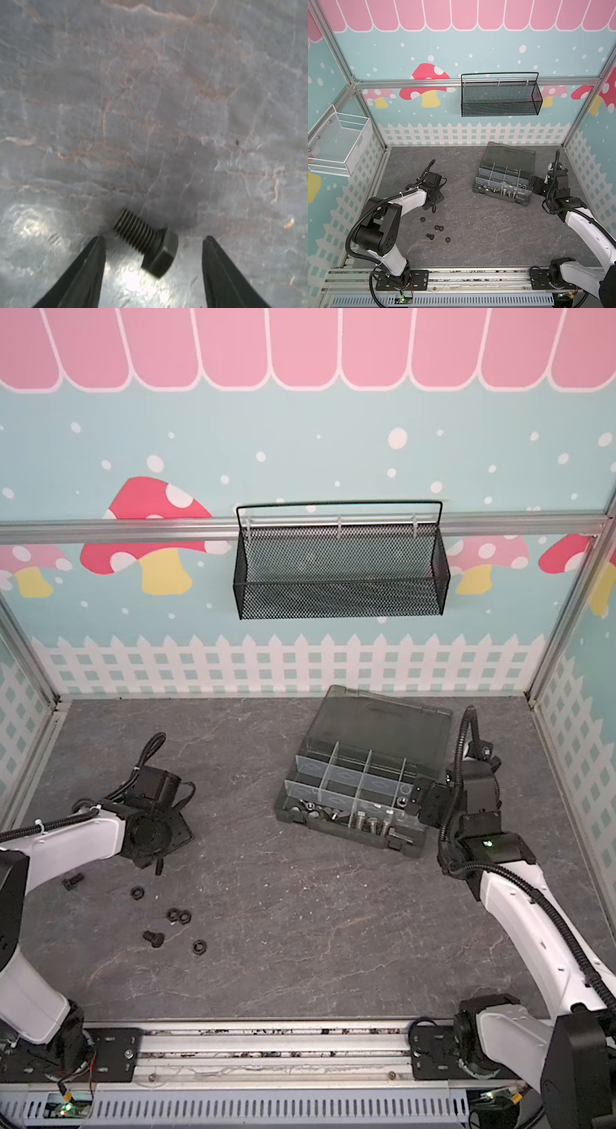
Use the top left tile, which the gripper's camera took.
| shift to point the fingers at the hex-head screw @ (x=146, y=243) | left: 2 mm, up: 8 mm |
